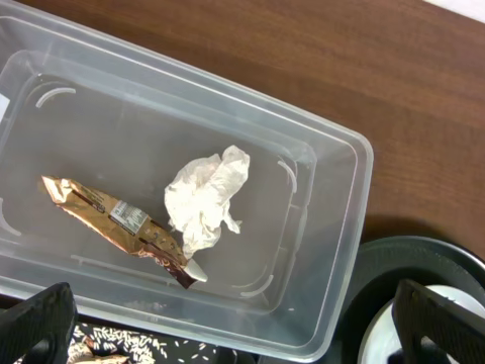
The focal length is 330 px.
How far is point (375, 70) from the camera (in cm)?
40.5
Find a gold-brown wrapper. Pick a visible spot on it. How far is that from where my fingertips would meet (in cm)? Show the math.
Where the fingertips would meet: pixel (233, 299), depth ≈ 9.5 cm
Gold-brown wrapper: pixel (118, 220), depth ≈ 29.7 cm
Ahead = object depth − fingertip depth = 29.7 − 9.5 = 20.2 cm
Right of the fingertips ≈ -10.6 cm
Down from the fingertips ≈ 0.1 cm
Distance = √(ahead² + right² + down²) = √(20.2² + (-10.6)² + 0.1²) = 22.8 cm
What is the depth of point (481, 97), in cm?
43.7
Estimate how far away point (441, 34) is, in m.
0.432
